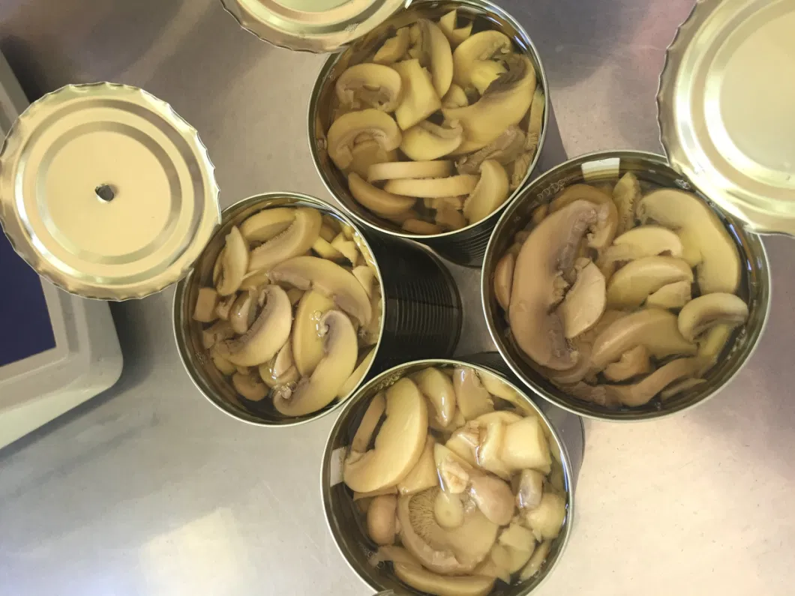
Teleop here, how wide is the can rim located at (554, 397) so I can set the jaws? Roughly is fine.
about 99 millimetres

Teleop here, how wide is the tin can filled with mushrooms located at (304, 309) so I can set the jaws? Roughly is fine.
about 91 millimetres

The tin can filled with mushrooms located at (304, 309) or the can rim located at (554, 397): which one is nearer the camera?
the can rim

Please estimate the real-world length of the sliced champignon mushroom located at (543, 282), taking its longest visible dimension. Roughly is fine.
about 56 millimetres

Estimate the camera's range to the sliced champignon mushroom located at (543, 282). Roughly is fine.
about 318 millimetres

